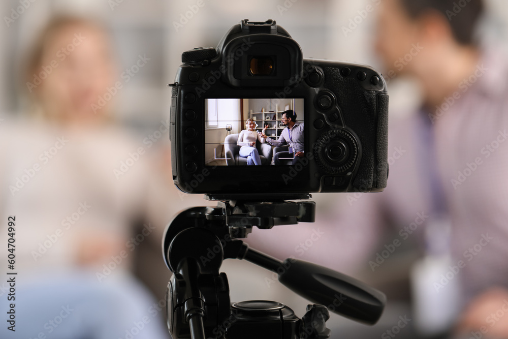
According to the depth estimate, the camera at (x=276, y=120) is 496 mm from the camera.
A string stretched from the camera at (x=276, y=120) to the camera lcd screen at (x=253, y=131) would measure 18 mm.
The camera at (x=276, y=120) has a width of 151 mm.
